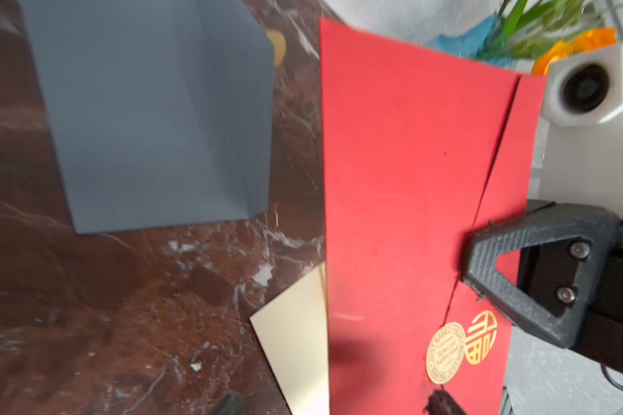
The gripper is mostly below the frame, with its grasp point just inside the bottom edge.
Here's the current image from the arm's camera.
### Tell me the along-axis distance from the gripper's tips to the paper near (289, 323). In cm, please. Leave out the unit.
12.8

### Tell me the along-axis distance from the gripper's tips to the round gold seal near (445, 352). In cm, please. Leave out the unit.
2.9

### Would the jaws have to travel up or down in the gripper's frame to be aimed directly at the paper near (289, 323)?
down

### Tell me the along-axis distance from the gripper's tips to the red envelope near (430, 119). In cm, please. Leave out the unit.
4.3

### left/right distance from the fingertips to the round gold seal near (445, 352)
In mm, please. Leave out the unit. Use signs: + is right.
47

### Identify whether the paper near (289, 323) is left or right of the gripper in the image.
left

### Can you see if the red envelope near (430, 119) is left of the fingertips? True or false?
False

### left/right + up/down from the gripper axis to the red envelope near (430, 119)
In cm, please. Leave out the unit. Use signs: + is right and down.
3.2, -7.8

